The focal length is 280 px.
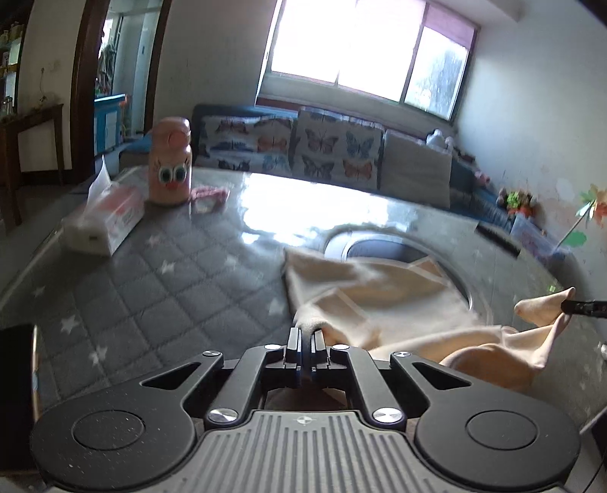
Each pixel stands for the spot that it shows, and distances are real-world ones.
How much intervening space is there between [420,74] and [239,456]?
3278 mm

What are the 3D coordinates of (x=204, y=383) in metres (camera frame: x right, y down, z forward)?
(-0.030, 0.035, 0.076)

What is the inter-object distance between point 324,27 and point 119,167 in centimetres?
228.4

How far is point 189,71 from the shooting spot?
1542 mm

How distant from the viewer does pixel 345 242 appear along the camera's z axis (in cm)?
48.1

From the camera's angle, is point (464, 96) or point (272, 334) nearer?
point (272, 334)

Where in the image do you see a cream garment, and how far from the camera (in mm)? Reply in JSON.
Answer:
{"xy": [379, 303], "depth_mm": 353}

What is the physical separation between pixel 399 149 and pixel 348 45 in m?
1.367

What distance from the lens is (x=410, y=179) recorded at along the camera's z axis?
74.34 inches

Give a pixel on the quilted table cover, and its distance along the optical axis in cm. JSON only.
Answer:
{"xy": [152, 288], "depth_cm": 29.5}

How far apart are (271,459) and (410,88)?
320.5 cm

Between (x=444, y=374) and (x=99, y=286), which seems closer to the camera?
(x=444, y=374)

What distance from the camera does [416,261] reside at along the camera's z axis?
0.480 metres

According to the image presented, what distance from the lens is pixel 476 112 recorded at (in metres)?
2.167

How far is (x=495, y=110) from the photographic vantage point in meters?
1.902

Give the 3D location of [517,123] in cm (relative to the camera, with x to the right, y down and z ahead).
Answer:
(181.0, -122.5, 166.8)

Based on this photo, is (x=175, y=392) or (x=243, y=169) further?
(x=243, y=169)

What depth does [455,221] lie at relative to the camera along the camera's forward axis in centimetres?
73.3

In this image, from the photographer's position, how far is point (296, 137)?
173.7cm
